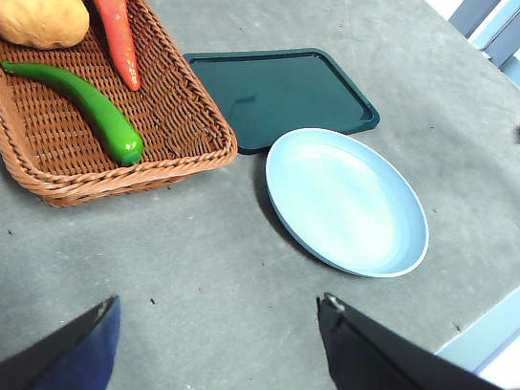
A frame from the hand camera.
> Tell me which is farther from the gripper's fingertips, the wicker basket at pixel (54, 156) or the pale blue plate at pixel (340, 199).
pale blue plate
> Would moving right or moving left take the gripper away from the green pepper?
right
> To get to the pale blue plate at pixel (340, 199), what vertical direction in the photo does the green pepper need to move in?
down
